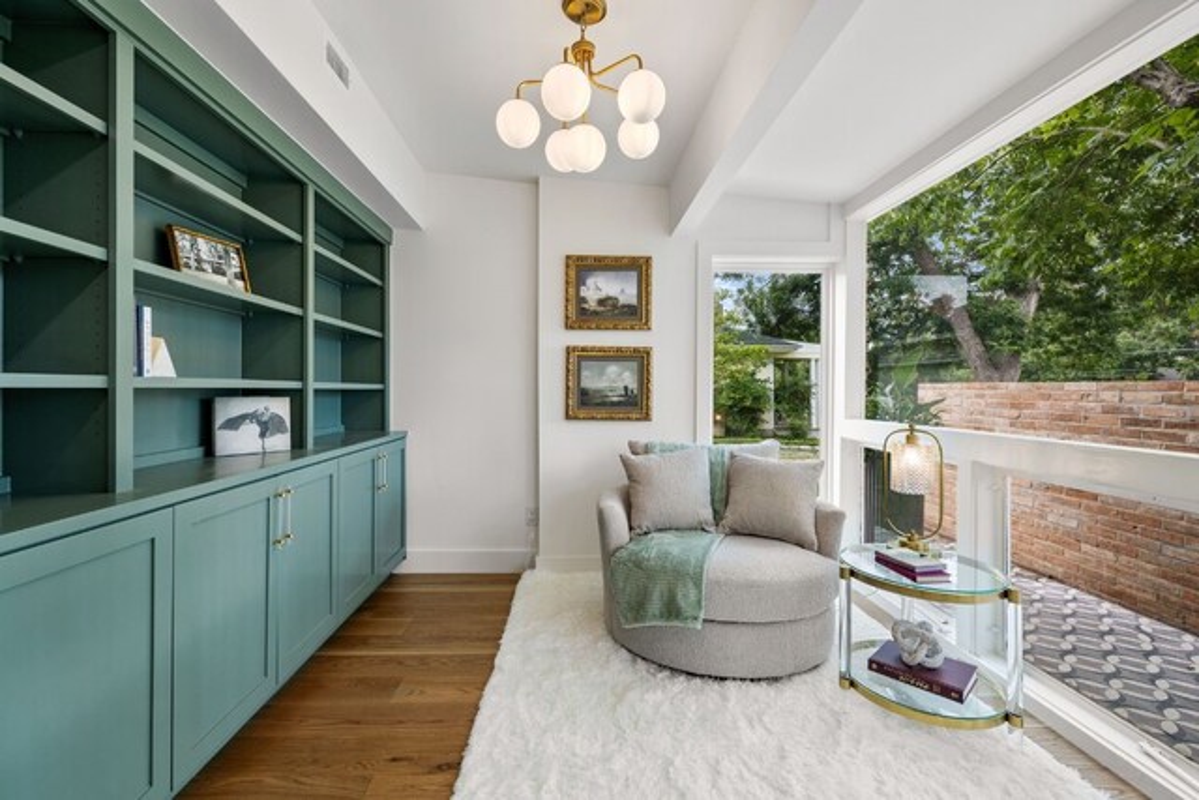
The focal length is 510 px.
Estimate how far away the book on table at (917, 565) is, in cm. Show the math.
Edges: (874, 557), (950, 575)
True size ≈ 28.8 cm
Size in the image = √((950 - 874)² + (575 - 557)²) = 78 px
Depth = focal length × true size / size in the image = 510 × 28.8 / 78 = 188.3 cm
